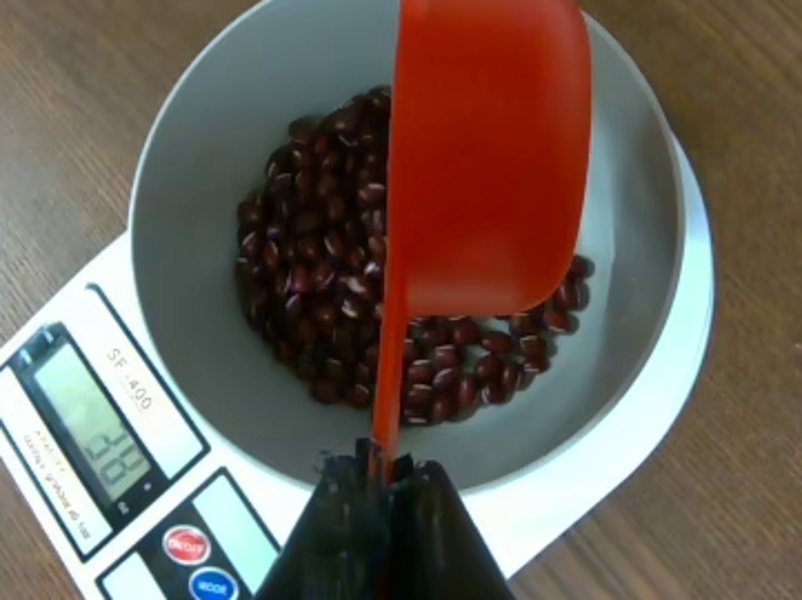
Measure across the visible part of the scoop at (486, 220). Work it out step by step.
True span ≈ 2.8 cm
Edges: (387, 215), (578, 226)
Span in the image = √((578 − 387)² + (226 − 215)²) = 191 px
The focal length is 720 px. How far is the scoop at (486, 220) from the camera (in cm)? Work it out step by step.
Depth = focal length × true span ÷ span in the image = 720 × 2.8 ÷ 191 = 10.6 cm
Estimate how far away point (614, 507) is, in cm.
21.3
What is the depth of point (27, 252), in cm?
26.3
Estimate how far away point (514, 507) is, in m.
0.193
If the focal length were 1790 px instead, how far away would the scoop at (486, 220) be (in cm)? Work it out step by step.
Depth = focal length × true span ÷ span in the image = 1790 × 2.8 ÷ 191 = 26.2 cm
